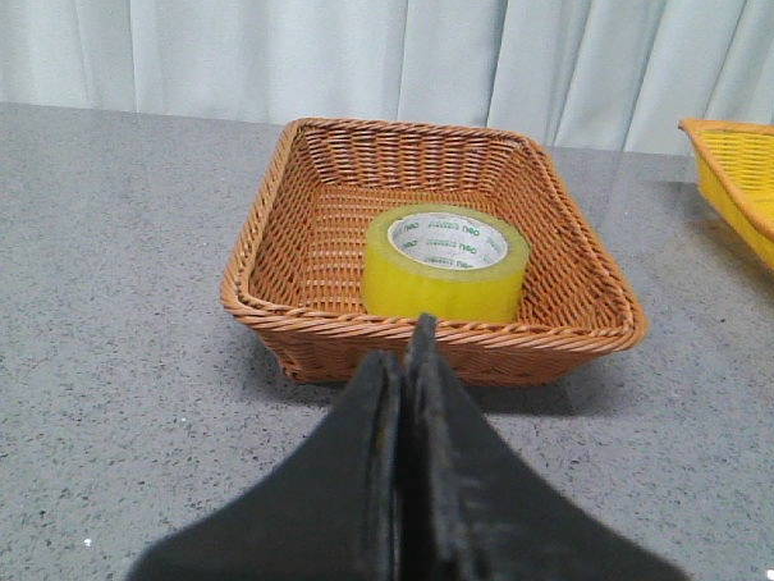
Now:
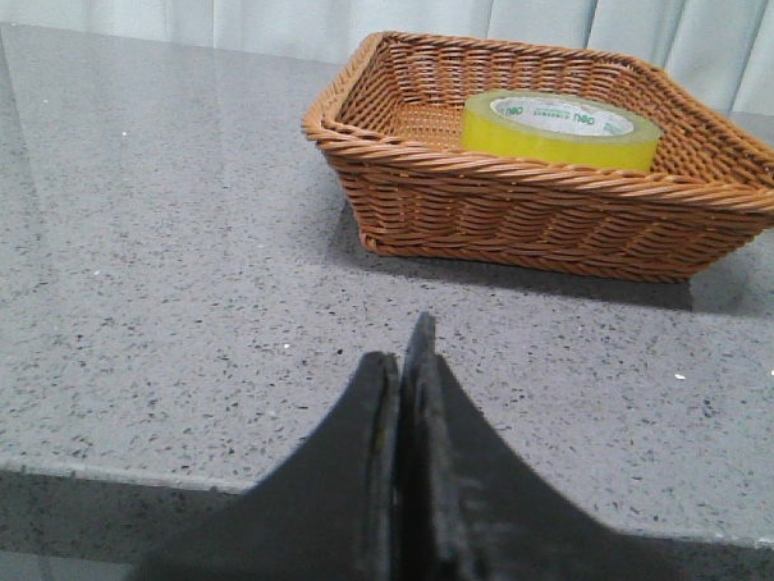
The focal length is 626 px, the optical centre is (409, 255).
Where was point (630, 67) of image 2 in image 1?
[521, 145]
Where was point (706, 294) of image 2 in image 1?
[568, 394]
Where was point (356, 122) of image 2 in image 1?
[272, 249]
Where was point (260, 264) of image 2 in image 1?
[191, 408]
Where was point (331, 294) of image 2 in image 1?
[254, 436]
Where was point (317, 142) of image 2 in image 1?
[235, 316]
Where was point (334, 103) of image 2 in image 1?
[250, 250]
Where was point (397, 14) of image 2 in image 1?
[313, 78]
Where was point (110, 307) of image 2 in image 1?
[65, 476]
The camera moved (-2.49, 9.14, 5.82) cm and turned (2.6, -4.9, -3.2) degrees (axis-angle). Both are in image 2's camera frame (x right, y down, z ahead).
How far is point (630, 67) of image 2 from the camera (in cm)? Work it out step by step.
Same point in image 1: (521, 145)
Lens distortion: small
Without the rotation = (521, 145) rotated by (-2.6, 4.9, 3.2) degrees = (582, 180)
Shift in y = 180 − 67 = 113 px
Pixels from centre = 180 − 255 = -75 px
Depth = (focal length × move down − pixels from centre × move ahead) ÷ shift = (626 × 9.14 − (-75) × 5.82) ÷ 113 = (5721.64 − (-436.5)) ÷ 113 = 6158.14 ÷ 113 = 54.5 cm
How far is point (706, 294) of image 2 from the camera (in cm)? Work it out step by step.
Same point in image 1: (568, 394)
Lens distortion: small
Without the rotation = (568, 394) rotated by (-2.6, 4.9, 3.2) degrees = (619, 439)
Shift in y = 439 − 294 = 145 px
Pixels from centre = 439 − 255 = 184 px
Depth = (focal length × move down − pixels from centre × move ahead) ÷ shift = (626 × 9.14 − 184 × 5.82) ÷ 145 = (5721.64 − 1070.88) ÷ 145 = 4650.76 ÷ 145 = 32.1 cm
